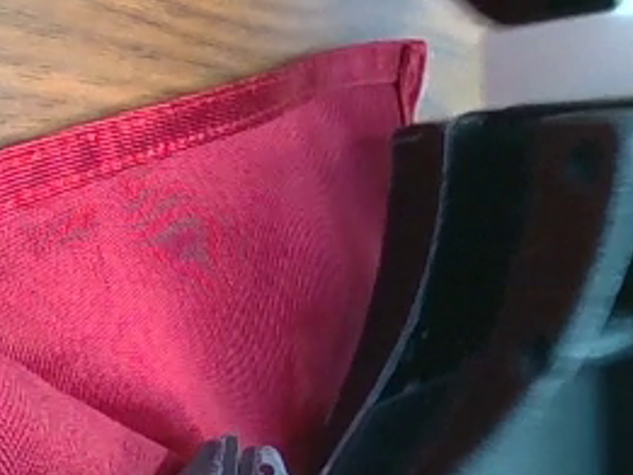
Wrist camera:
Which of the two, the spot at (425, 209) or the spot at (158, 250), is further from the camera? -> the spot at (425, 209)
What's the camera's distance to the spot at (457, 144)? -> 0.195 meters
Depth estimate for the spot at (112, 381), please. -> 0.140 meters
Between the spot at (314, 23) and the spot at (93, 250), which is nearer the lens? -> the spot at (93, 250)
